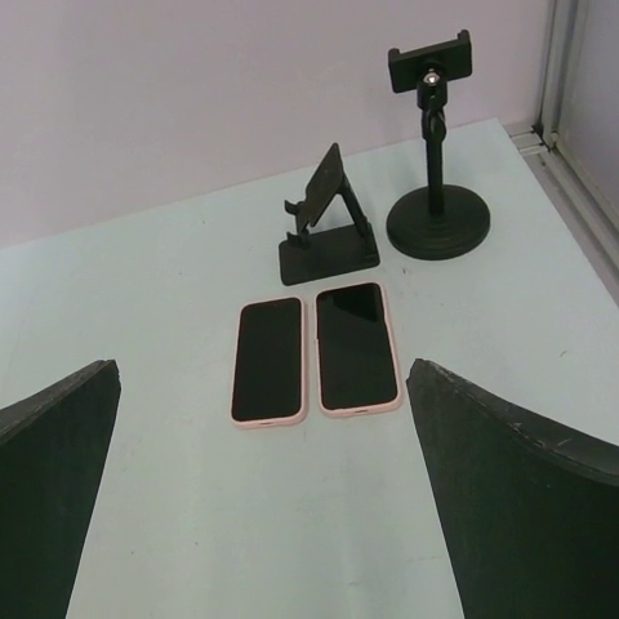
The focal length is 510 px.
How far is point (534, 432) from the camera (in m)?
0.089
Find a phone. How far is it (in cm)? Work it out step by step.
Pixel: (270, 357)
Opposite edges: (236, 363), (304, 363)
Apparent span = 304 - 236 = 68 px
Physical span ~ 7.2 cm
Distance = focal length * physical span / apparent span = 510 * 7.2 / 68 = 54.0 cm
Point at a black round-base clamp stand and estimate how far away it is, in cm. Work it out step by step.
Pixel: (439, 222)
Opposite edges: (419, 49), (442, 258)
Apparent span = sqrt((442 - 419)**2 + (258 - 49)**2) = 210 px
Physical span ~ 20.5 cm
Distance = focal length * physical span / apparent span = 510 * 20.5 / 210 = 49.8 cm
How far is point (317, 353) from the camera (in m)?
0.507
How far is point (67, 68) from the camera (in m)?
0.600
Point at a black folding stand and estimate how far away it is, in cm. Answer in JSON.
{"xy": [342, 250], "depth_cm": 58.3}
